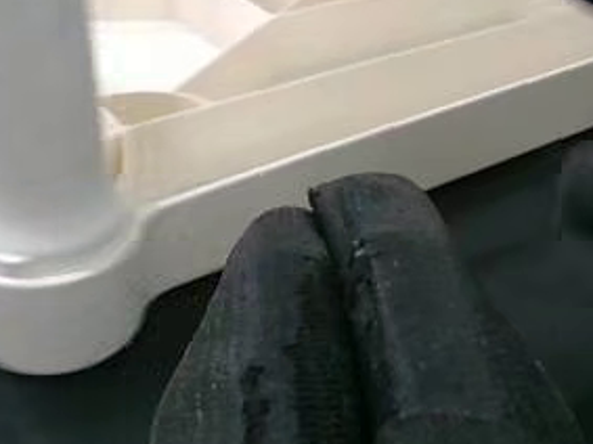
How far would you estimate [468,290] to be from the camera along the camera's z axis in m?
0.072

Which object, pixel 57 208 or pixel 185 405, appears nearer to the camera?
pixel 185 405

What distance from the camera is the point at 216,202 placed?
0.285 meters

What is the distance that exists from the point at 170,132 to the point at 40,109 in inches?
3.36

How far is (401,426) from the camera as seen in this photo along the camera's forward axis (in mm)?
63

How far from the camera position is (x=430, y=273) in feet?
0.240

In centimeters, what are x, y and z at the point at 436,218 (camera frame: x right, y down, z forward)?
(1.4, 0.0, 8.6)

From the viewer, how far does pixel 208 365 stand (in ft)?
0.229

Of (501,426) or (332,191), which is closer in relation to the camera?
(501,426)

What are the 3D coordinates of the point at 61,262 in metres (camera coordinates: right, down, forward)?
(-0.071, 0.012, 0.256)

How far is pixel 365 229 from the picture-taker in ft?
0.262

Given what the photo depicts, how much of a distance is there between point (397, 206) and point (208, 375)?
27 millimetres

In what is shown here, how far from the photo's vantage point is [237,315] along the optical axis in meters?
0.074

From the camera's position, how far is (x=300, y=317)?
71mm

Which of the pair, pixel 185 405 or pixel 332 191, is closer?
pixel 185 405

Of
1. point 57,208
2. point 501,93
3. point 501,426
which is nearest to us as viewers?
point 501,426

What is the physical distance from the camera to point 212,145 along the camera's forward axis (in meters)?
0.325

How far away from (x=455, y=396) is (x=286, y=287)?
0.059 feet

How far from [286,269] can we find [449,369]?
1.8 cm

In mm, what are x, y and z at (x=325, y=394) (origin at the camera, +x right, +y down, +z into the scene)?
(2, 13, 66)

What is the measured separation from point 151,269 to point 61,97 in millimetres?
71

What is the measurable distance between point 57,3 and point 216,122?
0.106 m

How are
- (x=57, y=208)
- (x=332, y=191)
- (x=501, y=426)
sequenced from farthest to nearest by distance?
(x=57, y=208) > (x=332, y=191) > (x=501, y=426)
